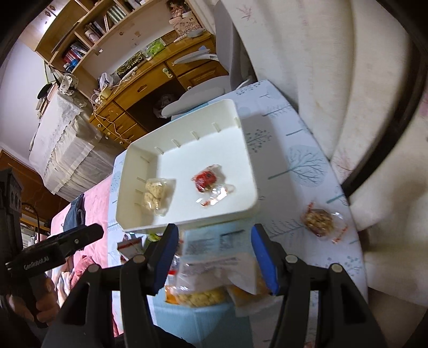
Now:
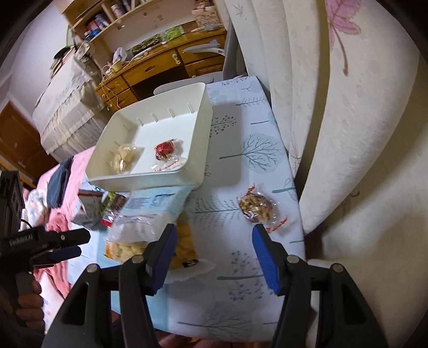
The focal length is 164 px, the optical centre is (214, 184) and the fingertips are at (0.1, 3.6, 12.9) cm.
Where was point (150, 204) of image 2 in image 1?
[219, 247]
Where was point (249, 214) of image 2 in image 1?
[318, 231]
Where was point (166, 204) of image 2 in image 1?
[241, 244]
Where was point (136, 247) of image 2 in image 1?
[215, 293]
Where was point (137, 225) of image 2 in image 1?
[216, 273]
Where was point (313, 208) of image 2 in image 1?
[374, 214]
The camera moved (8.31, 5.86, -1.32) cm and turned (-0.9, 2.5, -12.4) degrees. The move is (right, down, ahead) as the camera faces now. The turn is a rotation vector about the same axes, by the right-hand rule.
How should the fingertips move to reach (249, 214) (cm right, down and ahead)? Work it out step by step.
In image 1: (318, 231)
Lens distortion: too large to triangulate
Depth by eye ≈ 23.8 cm
Right of the camera ≈ 5.2 cm
Down from the camera ≈ 4.5 cm
From the fingertips = (right, down, depth) - fingertips = (5.2, 4.5, 23.8) - (0.1, 3.6, 12.9) = (5.1, 0.9, 10.9) cm
Between the fingers? no
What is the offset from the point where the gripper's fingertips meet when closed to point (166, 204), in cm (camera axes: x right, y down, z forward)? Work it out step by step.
In image 1: (241, 244)
Lens distortion: small
Corrected for the turn = (241, 244) rotated by (0.9, -2.5, 12.4) degrees = (221, 244)
Disparity in x = 221 - 166 = 55 px
Pixels from centre = 221 - 214 = 7 px
Depth = (focal length * move right - pixels from centre * move ahead) / disparity = (164 * 8.31 - 7 * (-1.32)) / 55 = (1362.84 - (-9.24)) / 55 = 1372.08 / 55 = 24.9 cm
Right of the camera ≈ -7.6 cm
Down from the camera ≈ 3.1 cm
From the fingertips = (right, down, depth) - fingertips = (-7.6, 3.1, 24.9) - (0.1, 3.6, 12.9) = (-7.7, -0.5, 12.0) cm
Between the fingers? no
